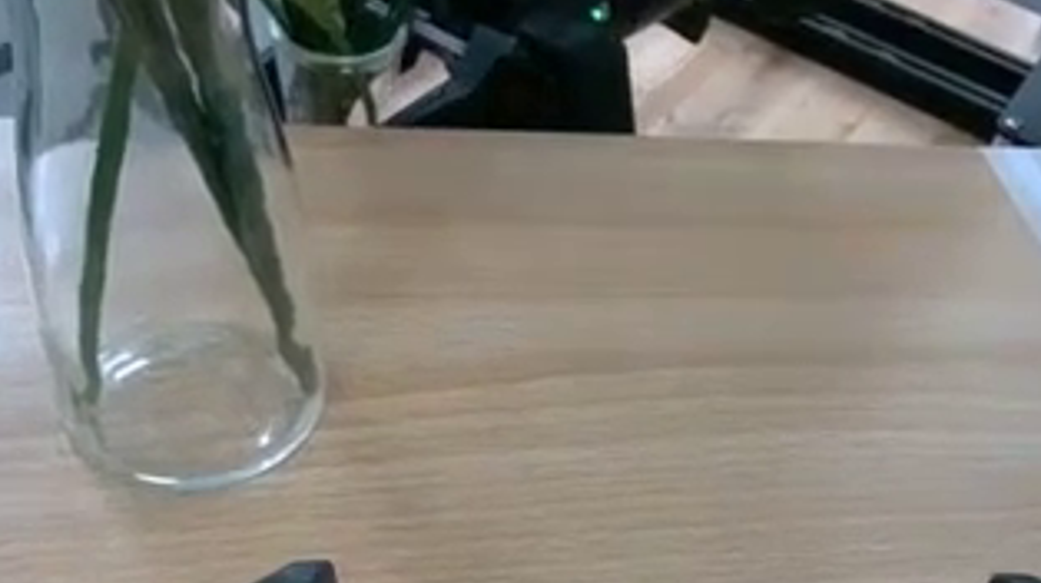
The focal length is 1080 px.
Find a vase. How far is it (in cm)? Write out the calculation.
Location: (150, 144)
Opposite edges: (16, 174), (281, 127)
Apparent size = √((281 - 16)² + (174 - 127)²) = 269 px
Real size ≈ 4.8 cm
Distance from the camera = focal length × real size / apparent size = 1080 × 4.8 / 269 = 19.3 cm
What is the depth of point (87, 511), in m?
0.225
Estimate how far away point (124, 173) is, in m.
0.192
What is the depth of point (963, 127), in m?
0.657
